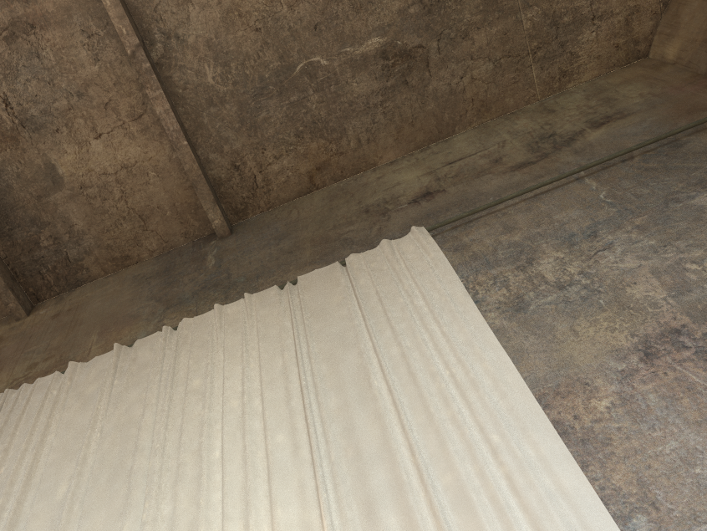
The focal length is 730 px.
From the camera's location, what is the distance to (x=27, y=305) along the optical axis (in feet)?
34.9

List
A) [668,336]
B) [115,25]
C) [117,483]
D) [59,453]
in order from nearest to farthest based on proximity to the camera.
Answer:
1. [668,336]
2. [117,483]
3. [59,453]
4. [115,25]

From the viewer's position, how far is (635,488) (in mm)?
4285

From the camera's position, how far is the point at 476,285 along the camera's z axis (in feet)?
22.8

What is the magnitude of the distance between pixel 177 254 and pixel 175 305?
1.70 metres

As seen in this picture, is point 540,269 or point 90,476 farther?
point 540,269

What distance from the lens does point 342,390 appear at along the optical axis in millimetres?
5891

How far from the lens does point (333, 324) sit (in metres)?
6.91

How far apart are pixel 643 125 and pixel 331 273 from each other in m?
4.05

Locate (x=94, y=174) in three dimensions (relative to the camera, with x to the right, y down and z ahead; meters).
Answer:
(-3.55, -1.24, 10.21)

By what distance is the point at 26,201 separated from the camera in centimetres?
1021

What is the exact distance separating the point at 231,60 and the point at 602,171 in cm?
489

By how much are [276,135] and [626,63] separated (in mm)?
4963

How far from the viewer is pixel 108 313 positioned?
954 centimetres

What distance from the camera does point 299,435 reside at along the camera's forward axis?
5.58 m

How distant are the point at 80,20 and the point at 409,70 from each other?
424 centimetres

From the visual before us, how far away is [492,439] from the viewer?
481 centimetres

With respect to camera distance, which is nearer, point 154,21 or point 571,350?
point 571,350

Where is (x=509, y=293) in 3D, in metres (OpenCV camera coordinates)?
(1.40, 0.25, 6.65)

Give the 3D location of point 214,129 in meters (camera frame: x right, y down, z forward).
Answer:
(-1.89, -1.83, 10.21)

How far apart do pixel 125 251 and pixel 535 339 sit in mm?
6810

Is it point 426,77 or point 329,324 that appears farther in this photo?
point 426,77

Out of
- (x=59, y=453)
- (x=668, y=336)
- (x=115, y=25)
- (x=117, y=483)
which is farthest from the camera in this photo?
(x=115, y=25)
